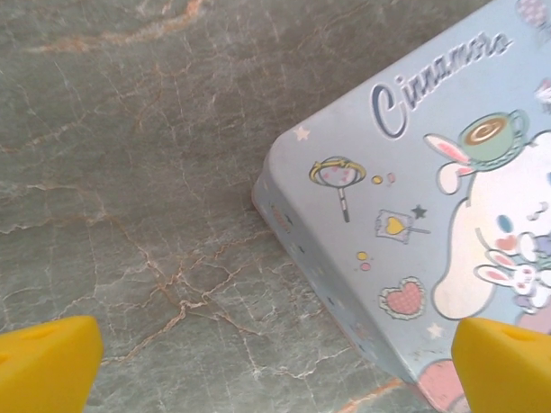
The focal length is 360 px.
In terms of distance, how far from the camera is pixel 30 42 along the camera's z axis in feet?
0.644

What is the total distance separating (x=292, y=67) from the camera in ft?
0.736

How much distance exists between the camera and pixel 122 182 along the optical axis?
19.4 cm

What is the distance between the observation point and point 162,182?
198 mm

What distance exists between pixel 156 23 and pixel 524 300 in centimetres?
23.9

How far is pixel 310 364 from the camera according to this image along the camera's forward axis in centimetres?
19.9

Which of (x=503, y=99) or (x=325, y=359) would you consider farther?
(x=325, y=359)

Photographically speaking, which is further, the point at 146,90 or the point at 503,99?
the point at 146,90

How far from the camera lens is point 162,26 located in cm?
21.2

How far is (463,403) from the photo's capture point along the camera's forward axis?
134 millimetres

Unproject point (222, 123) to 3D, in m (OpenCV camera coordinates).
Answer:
(-0.031, -0.049, 0.210)

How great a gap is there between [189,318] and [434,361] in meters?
0.120

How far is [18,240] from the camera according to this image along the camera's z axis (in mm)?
180

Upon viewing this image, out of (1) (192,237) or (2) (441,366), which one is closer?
(2) (441,366)

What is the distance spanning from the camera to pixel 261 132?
21.4 cm

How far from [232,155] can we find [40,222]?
109mm

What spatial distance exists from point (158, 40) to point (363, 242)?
17.1cm

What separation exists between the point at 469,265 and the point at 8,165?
0.229m

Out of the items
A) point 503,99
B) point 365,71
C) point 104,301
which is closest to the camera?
point 503,99

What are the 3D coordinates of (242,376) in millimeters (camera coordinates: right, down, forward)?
(-18, 92, 191)

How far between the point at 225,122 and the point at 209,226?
0.062 m

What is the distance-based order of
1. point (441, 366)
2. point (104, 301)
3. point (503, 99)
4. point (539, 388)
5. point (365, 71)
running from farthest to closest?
1. point (365, 71)
2. point (104, 301)
3. point (503, 99)
4. point (441, 366)
5. point (539, 388)

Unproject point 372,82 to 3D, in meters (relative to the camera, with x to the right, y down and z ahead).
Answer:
(0.040, -0.052, 0.146)
